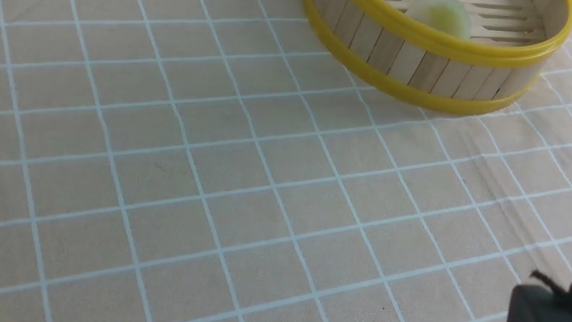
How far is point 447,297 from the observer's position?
42.3cm

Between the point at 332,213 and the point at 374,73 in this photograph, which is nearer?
the point at 332,213

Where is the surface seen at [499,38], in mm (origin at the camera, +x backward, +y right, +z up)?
(-546, 179, 103)

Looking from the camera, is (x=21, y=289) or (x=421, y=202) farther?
(x=421, y=202)

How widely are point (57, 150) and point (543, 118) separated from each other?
0.410 m

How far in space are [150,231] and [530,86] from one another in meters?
0.390

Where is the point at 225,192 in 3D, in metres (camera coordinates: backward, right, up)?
(-0.425, -0.039, -0.021)

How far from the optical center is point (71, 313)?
1.140 ft

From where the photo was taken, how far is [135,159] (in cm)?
42.2

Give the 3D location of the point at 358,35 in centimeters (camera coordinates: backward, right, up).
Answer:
(-50.4, 5.6, 9.7)

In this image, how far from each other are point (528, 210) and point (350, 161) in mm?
147

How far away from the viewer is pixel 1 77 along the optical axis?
433mm

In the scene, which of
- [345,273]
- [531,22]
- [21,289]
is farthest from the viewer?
[531,22]

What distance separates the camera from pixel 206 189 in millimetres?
422

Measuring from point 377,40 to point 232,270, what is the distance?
0.213m

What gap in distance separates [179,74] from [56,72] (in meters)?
0.084

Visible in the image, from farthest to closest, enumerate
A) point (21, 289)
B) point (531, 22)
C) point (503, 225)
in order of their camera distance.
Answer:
point (531, 22), point (503, 225), point (21, 289)

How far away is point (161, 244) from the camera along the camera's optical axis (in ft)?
1.273

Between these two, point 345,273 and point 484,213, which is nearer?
point 345,273

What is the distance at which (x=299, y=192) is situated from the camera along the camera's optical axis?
443 mm

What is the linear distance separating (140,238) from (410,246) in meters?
0.179

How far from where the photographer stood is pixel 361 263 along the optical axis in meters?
0.420

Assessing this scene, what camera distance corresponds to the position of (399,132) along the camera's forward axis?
1.673 ft
